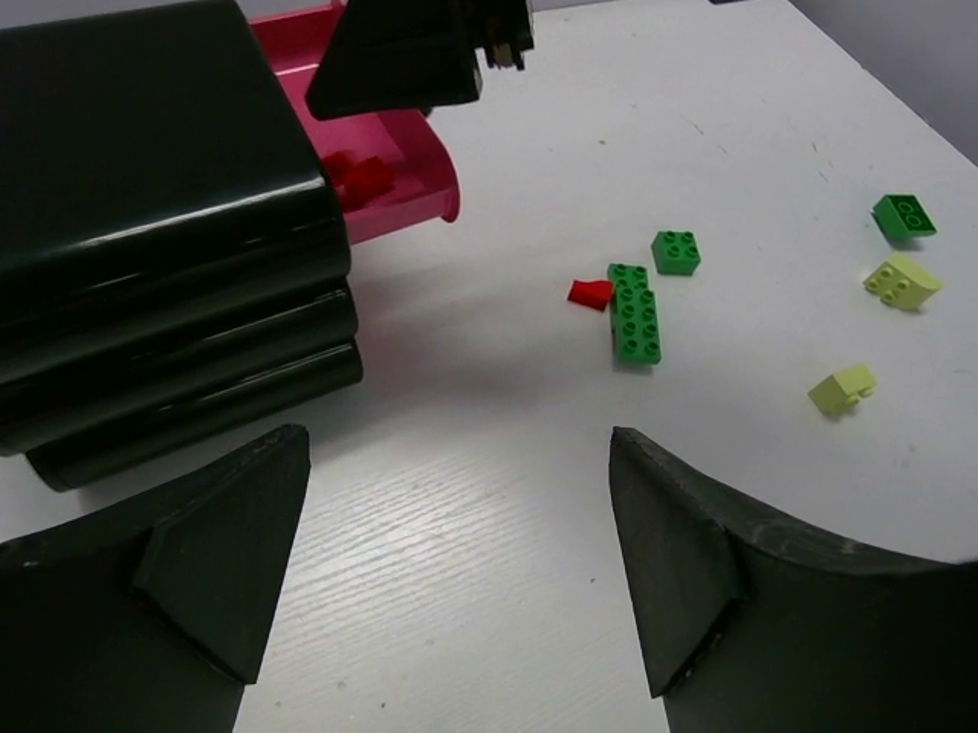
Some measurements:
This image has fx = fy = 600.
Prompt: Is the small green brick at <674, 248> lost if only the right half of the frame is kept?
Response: no

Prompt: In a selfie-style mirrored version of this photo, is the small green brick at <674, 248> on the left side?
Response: yes

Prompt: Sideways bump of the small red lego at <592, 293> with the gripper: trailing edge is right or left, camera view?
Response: left

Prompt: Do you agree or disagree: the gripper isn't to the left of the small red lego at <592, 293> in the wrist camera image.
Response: disagree

